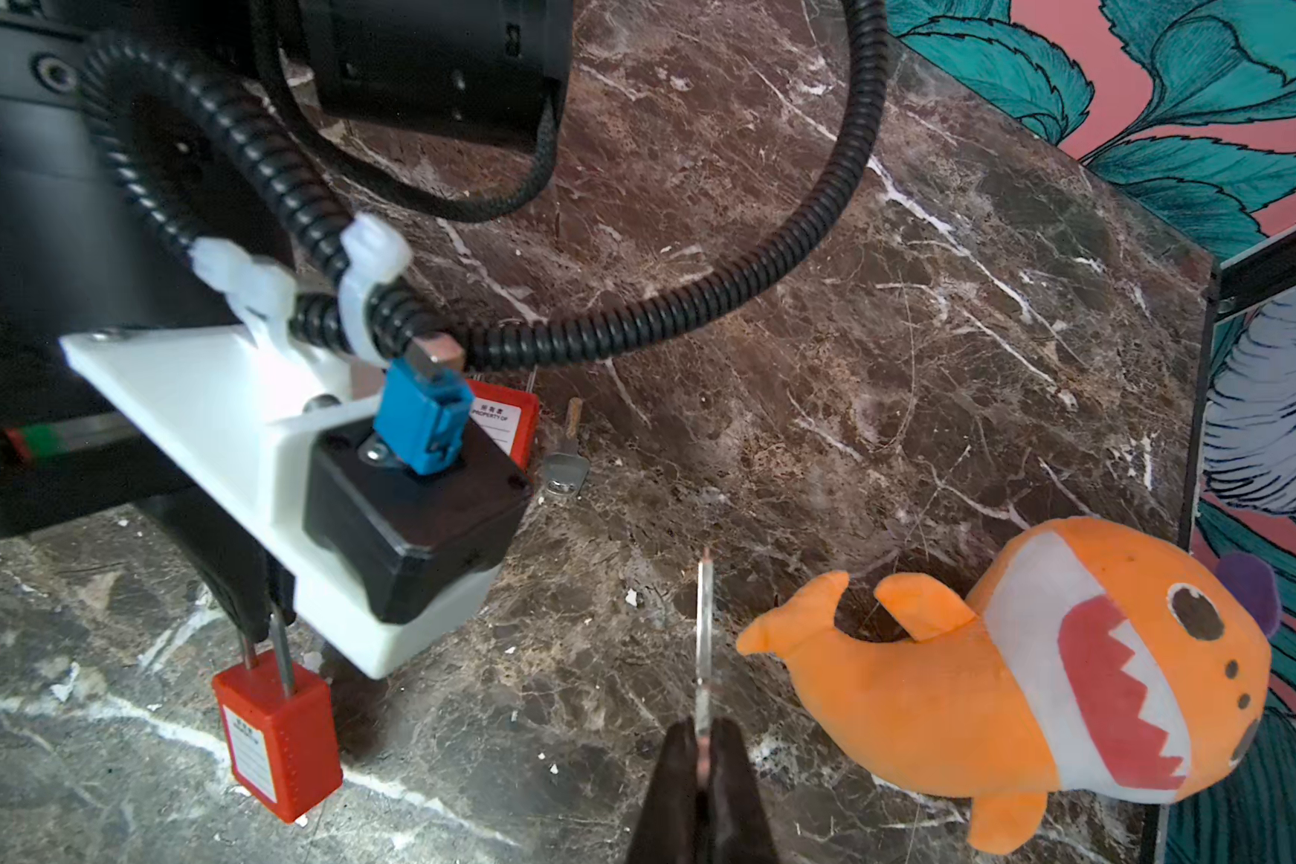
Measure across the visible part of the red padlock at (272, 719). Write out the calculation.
Physical span ≈ 3.8 cm
Edges: (225, 731), (330, 705)
Span in the image = √((330 − 225)² + (731 − 705)²) = 108 px
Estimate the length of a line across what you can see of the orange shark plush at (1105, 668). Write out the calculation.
Physical span ≈ 20.6 cm
Edges: (829, 733), (1276, 629)
Span in the image = √((1276 − 829)² + (733 − 629)²) = 459 px
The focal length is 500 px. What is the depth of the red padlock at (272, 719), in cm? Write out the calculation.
Distance from the camera = focal length × physical span / span in the image = 500 × 3.8 / 108 = 17.6 cm
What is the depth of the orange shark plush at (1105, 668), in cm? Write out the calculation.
Distance from the camera = focal length × physical span / span in the image = 500 × 20.6 / 459 = 22.4 cm
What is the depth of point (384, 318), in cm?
8.8
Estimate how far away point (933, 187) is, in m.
0.39
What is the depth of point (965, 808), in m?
0.27
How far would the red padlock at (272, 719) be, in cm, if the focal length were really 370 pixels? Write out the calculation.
Distance from the camera = focal length × physical span / span in the image = 370 × 3.8 / 108 = 13.0 cm
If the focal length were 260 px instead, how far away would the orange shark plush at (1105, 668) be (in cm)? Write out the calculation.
Distance from the camera = focal length × physical span / span in the image = 260 × 20.6 / 459 = 11.7 cm
